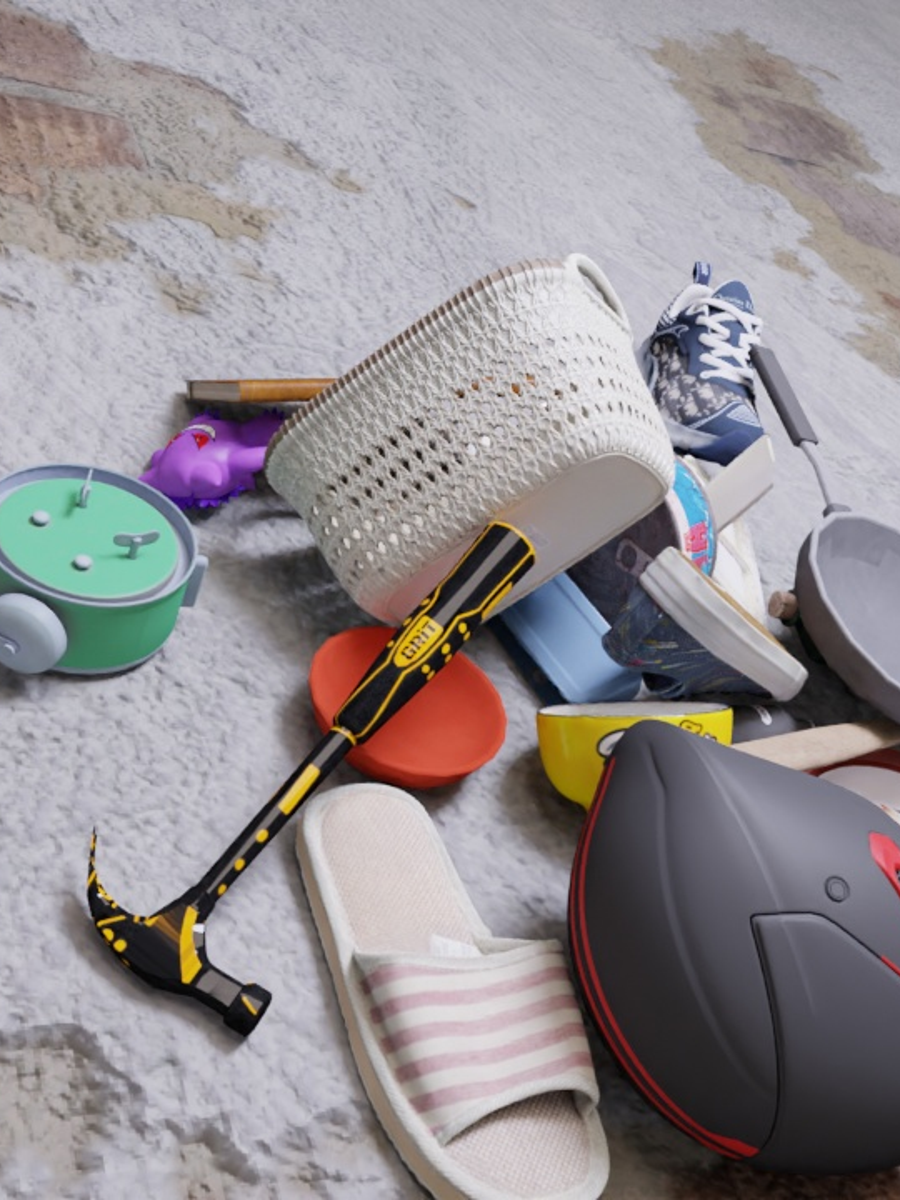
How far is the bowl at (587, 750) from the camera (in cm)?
91.6
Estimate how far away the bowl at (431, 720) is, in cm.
90.8
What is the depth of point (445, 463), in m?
0.89
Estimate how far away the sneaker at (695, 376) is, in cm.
126.1
